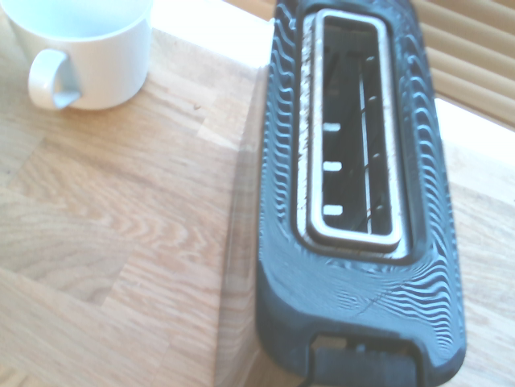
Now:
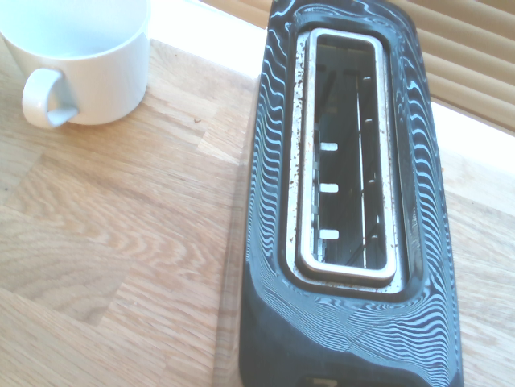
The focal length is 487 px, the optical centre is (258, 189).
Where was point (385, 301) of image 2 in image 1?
[391, 264]
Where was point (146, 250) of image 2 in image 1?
[148, 232]
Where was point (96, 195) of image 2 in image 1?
[98, 179]
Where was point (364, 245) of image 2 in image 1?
[368, 217]
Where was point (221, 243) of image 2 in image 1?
[222, 227]
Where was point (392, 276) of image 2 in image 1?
[397, 243]
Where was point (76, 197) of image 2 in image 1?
[78, 181]
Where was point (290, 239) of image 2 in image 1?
[300, 208]
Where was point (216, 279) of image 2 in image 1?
[218, 260]
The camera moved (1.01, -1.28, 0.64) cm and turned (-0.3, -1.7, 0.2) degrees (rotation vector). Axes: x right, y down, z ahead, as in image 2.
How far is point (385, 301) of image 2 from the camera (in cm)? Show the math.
In image 1: (391, 264)
Lens distortion: small
With the camera's turn undone = (391, 264) rotated by (0.3, 1.7, -0.2) degrees = (407, 262)
Parallax in y = 262 - 301 = -39 px
Pixels from centre = 262 - 189 = 73 px
Depth = (focal length * move down - pixels from centre * move ahead) / parallax = (487 * (-1.28) - 73 * 0.64) / (-39) = (-623.36 - 46.72) / (-39) = -670.08 / (-39) = 17.2 cm
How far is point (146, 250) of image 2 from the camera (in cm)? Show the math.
In image 1: (148, 232)
Lens distortion: small
With the camera's turn undone = (148, 232) rotated by (0.3, 1.7, -0.2) degrees = (163, 230)
Parallax in y = 230 - 250 = -20 px
Pixels from centre = 230 - 189 = 41 px
Depth = (focal length * move down - pixels from centre * move ahead) / parallax = (487 * (-1.28) - 41 * 0.64) / (-20) = (-623.36 - 26.24) / (-20) = -649.6 / (-20) = 32.5 cm
